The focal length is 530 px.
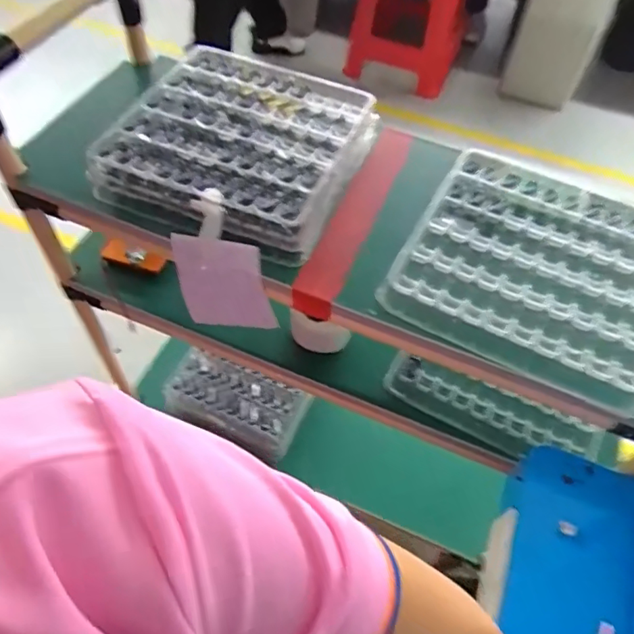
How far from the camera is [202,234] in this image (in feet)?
1.847

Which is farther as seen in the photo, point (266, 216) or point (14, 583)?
point (266, 216)

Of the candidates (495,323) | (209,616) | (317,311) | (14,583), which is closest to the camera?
(14,583)

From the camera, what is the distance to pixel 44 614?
0.462ft

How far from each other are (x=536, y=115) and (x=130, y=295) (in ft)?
6.871

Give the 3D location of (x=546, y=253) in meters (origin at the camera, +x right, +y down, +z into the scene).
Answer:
(0.242, -0.067, 0.561)

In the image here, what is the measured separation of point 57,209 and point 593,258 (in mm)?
603

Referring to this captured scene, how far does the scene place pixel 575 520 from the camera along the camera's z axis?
516mm

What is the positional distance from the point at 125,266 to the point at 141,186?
0.218 meters

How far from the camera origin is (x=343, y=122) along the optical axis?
645mm

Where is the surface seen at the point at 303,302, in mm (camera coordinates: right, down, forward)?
(-15, -15, 562)

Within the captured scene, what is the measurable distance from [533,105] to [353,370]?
201.6 cm

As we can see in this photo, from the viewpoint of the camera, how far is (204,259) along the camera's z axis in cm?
58.1

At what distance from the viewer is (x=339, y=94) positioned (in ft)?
2.204

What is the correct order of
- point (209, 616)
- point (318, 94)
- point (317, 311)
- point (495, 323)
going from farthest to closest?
point (318, 94), point (317, 311), point (495, 323), point (209, 616)

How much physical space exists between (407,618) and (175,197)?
1.462 ft

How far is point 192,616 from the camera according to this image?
0.582 ft

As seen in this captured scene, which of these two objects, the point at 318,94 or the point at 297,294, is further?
the point at 318,94

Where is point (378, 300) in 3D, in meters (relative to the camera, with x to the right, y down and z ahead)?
(0.063, -0.017, 0.544)

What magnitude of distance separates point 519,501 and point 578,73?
6.882 ft

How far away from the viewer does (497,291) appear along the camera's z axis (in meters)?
0.538

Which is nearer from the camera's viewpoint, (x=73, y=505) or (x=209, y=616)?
(x=73, y=505)

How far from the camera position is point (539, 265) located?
0.555m
